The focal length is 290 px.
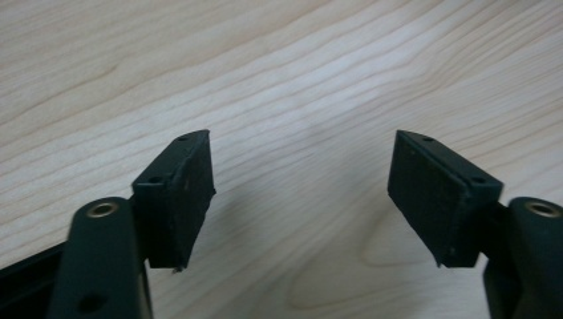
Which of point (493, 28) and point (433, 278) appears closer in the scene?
point (433, 278)

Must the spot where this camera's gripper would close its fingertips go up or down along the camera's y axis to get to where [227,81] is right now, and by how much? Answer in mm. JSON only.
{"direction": "up", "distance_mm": 39}

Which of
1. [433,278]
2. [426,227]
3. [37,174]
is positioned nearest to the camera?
[426,227]

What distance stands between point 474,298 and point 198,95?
0.448 ft

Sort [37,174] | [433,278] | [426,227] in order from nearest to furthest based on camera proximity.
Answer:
[426,227], [433,278], [37,174]

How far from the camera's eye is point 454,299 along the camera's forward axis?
100mm

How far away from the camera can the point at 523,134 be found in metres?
0.120

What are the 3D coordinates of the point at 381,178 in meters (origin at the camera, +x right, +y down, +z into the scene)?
(0.040, 0.008, 0.116)

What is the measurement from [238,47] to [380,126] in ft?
0.259

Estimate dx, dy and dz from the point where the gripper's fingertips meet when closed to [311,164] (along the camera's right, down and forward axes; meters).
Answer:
(0.002, 0.000, 0.008)

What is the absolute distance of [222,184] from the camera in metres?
0.119

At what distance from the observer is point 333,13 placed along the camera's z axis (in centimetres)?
14.8

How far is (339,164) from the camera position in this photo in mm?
119

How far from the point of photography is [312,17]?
14.8 centimetres

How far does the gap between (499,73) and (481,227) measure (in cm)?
9.8

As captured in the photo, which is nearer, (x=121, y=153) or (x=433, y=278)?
(x=433, y=278)

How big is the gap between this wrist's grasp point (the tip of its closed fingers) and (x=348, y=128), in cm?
2.8

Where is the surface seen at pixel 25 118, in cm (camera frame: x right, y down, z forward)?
(-12.1, -1.9, 13.5)

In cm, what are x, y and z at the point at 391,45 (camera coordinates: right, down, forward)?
(5.3, -5.5, 13.9)

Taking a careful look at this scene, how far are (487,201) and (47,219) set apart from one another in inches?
6.06

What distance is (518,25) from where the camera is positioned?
0.458 ft

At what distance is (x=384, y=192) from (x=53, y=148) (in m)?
0.146

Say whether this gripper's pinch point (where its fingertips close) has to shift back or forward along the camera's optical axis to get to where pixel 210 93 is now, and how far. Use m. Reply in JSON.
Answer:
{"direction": "forward", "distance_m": 0.023}

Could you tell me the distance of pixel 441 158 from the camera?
77 mm

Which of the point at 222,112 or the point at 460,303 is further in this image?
the point at 222,112

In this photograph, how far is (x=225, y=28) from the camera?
148 mm

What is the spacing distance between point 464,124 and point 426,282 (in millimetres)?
68
